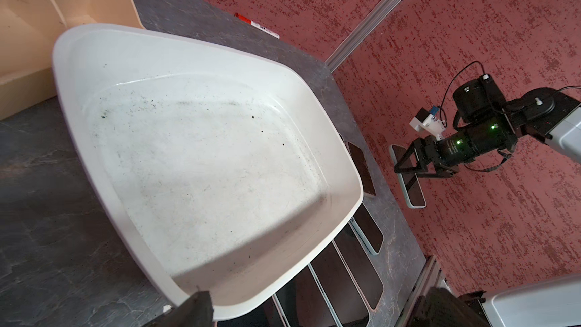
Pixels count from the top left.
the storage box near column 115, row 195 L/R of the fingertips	left
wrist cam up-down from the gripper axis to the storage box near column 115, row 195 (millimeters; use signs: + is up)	+5
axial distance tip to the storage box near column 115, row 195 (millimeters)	69
